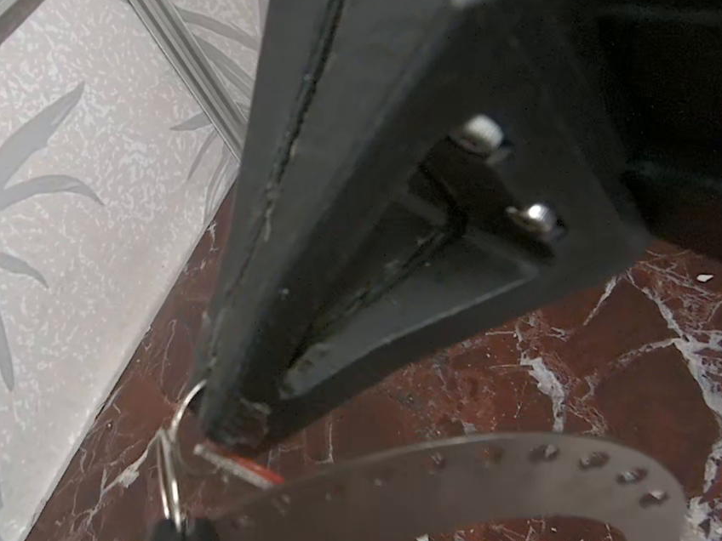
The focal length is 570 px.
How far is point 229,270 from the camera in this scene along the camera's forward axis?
0.321 ft

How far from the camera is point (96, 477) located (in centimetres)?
55.7

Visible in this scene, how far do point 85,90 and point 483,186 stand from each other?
2.270 feet

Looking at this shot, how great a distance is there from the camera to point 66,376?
24.64 inches

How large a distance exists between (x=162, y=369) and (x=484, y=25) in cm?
61.1

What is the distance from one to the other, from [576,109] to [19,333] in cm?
64.3

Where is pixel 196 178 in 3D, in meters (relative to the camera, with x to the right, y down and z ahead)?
(-0.241, -0.127, 0.810)

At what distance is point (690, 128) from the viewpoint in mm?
99

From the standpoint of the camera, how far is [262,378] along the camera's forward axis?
0.10 metres

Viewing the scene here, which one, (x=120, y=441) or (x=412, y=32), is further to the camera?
(x=120, y=441)

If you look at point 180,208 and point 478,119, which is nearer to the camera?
point 478,119

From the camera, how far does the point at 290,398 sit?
0.10 meters

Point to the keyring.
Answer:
(173, 477)

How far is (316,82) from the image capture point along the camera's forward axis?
9.1 centimetres

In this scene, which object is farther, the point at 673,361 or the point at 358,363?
the point at 673,361

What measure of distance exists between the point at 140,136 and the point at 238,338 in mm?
714

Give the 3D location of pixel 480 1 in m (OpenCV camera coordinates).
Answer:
(0.013, -0.030, 0.073)

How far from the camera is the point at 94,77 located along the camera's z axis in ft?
2.19

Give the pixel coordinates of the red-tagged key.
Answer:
(243, 467)
